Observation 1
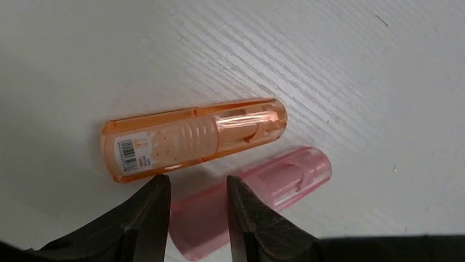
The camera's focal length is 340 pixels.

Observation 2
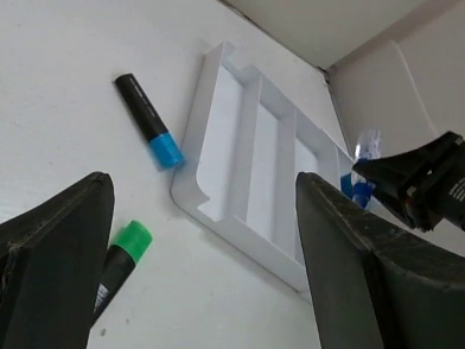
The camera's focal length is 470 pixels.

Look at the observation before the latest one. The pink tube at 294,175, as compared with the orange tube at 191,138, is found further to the right in the image.
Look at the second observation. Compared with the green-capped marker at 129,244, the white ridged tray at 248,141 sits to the right in the photo.
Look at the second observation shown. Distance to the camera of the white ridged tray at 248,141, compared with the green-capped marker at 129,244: farther.
